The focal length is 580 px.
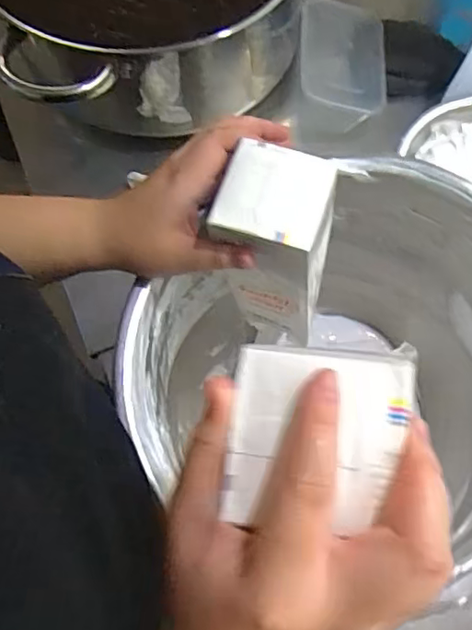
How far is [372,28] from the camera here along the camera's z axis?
80.5 cm

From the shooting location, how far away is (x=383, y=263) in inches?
25.39

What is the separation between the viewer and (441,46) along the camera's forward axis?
79.0 centimetres

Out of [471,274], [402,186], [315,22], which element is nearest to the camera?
[402,186]

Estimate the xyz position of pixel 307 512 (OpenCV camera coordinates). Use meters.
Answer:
(0.026, 0.069, 0.208)

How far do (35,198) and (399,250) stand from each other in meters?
0.36

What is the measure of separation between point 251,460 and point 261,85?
0.68 meters

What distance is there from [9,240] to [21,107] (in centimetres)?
53.6

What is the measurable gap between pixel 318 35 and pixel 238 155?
0.49m

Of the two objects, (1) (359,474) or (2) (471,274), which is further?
(2) (471,274)

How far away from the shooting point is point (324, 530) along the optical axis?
20.8 centimetres

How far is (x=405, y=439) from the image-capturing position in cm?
22.4

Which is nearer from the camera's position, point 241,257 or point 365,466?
point 365,466

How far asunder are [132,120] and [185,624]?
0.66 metres

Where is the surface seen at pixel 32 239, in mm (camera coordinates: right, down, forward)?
(-145, -55, 427)

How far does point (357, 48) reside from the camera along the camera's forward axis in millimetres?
804

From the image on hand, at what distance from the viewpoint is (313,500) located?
208mm

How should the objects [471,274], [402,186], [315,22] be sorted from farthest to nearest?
[315,22], [471,274], [402,186]

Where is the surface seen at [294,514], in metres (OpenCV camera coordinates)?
(0.021, 0.069, 0.208)

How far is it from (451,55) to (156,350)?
0.62m

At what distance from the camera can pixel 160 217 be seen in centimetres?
40.4

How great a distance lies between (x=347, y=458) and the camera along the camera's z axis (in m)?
0.23

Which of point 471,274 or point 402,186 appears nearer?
point 402,186
